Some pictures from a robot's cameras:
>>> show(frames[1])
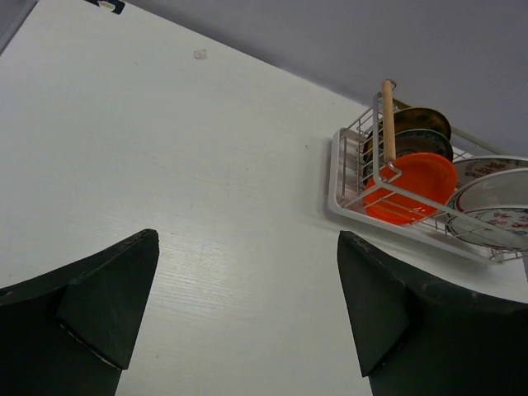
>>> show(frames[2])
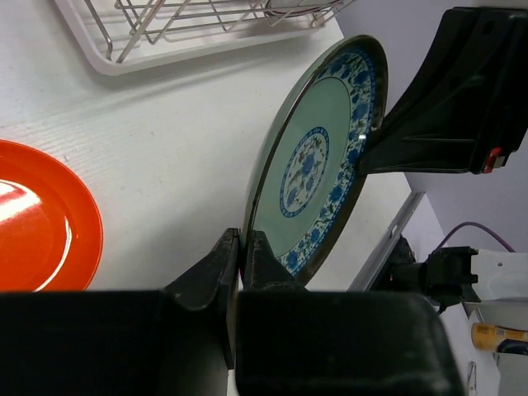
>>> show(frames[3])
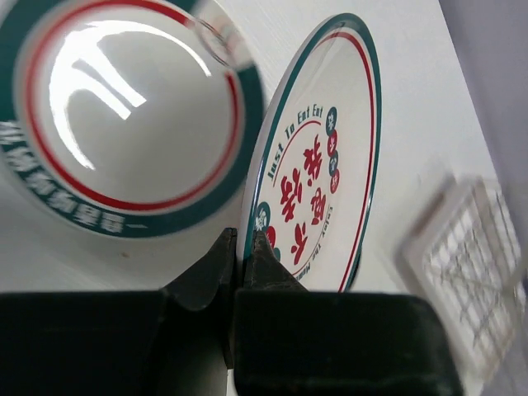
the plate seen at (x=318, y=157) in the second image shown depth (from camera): 19.4 centimetres
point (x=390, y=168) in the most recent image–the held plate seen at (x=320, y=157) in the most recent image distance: 28.1 centimetres
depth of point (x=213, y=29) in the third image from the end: 63.0 centimetres
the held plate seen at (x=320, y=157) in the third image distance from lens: 18.8 centimetres
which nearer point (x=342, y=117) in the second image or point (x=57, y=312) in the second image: Point (x=57, y=312) in the second image
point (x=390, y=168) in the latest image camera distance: 43.2 centimetres
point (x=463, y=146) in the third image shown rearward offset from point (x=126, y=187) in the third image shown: 25.4 centimetres
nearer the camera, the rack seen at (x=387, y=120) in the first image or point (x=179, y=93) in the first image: The rack seen at (x=387, y=120) in the first image
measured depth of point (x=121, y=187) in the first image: 46.5 centimetres
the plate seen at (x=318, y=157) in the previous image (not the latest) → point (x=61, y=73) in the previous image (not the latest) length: 25.9 centimetres
